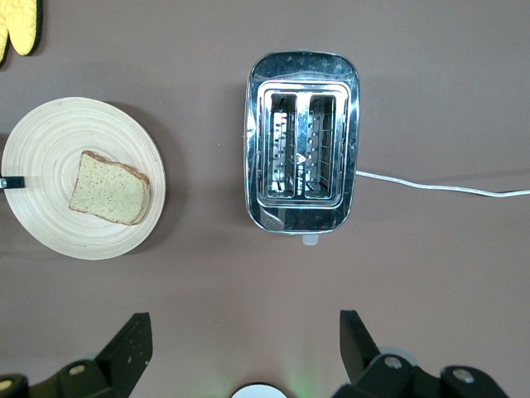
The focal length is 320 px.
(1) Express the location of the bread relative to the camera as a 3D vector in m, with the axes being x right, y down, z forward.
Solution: (-0.294, -0.017, 0.603)
